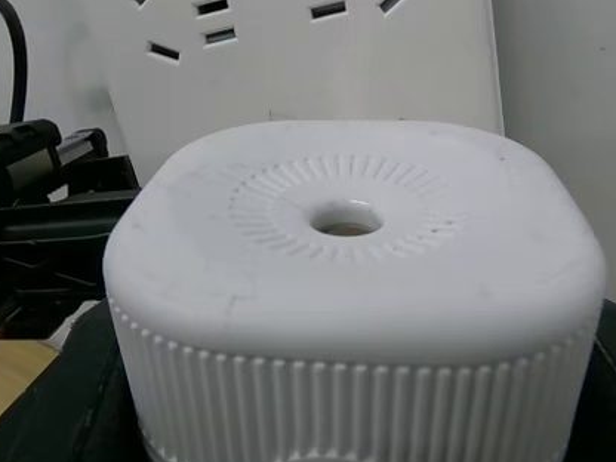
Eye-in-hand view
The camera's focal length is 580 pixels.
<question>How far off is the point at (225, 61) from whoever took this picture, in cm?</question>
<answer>The camera's distance to the point at (225, 61) comes out to 13.6 centimetres.</answer>
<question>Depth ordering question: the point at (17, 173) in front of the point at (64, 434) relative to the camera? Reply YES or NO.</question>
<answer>NO</answer>
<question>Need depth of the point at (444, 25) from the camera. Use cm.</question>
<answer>Along the camera's viewing axis, the point at (444, 25) is 12.5 centimetres out.</answer>
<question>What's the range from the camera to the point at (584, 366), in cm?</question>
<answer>The point at (584, 366) appears at a camera distance of 6.5 centimetres.</answer>
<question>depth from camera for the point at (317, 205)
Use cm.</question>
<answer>The camera is separated from the point at (317, 205) by 7.5 centimetres.</answer>
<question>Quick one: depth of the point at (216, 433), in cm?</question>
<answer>The point at (216, 433) is at a depth of 6.1 centimetres.</answer>
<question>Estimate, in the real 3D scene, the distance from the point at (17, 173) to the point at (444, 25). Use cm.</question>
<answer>The point at (17, 173) and the point at (444, 25) sit about 11.3 centimetres from each other.</answer>
